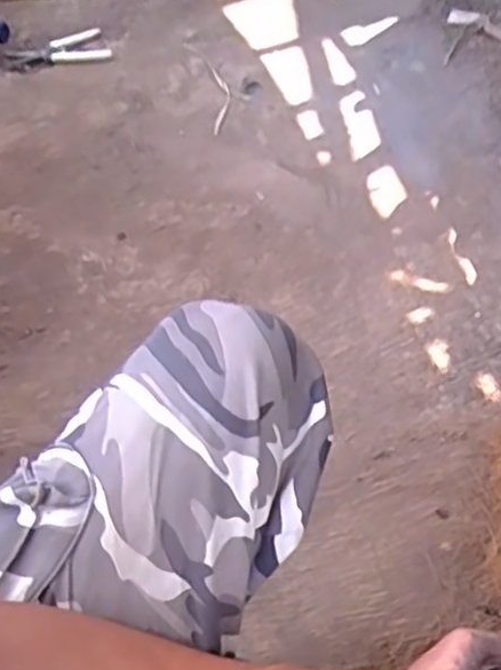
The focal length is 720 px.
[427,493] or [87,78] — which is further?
[87,78]

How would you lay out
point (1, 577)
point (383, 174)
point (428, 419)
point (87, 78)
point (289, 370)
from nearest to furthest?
point (1, 577) → point (289, 370) → point (428, 419) → point (383, 174) → point (87, 78)

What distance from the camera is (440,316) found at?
0.893 metres

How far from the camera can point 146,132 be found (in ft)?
3.640

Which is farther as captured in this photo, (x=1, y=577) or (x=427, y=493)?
(x=427, y=493)

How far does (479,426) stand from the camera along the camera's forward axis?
2.581 feet

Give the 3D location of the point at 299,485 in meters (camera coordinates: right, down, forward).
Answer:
(0.029, 0.090, 0.426)

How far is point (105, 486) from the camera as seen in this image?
402 mm

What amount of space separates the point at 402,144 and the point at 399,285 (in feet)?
0.938

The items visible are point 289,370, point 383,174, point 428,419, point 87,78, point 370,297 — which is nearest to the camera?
point 289,370

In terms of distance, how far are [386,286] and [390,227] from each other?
0.353 feet

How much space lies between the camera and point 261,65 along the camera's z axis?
1.213 meters

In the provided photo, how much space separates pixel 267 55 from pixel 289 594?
0.922m

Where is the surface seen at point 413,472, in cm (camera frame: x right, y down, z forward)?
(17.5, 14.8, 76.0)

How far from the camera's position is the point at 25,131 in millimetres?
1104

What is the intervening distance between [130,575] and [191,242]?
640 mm

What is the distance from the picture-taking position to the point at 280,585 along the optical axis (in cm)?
68.7

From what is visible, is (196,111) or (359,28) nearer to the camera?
(196,111)

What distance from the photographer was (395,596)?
684 millimetres

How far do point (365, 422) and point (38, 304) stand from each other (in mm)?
432

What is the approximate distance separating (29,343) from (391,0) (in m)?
0.918

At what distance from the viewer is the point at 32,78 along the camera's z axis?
1.210 metres

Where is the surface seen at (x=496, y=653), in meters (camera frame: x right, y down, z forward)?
(0.147, 0.189, 0.411)
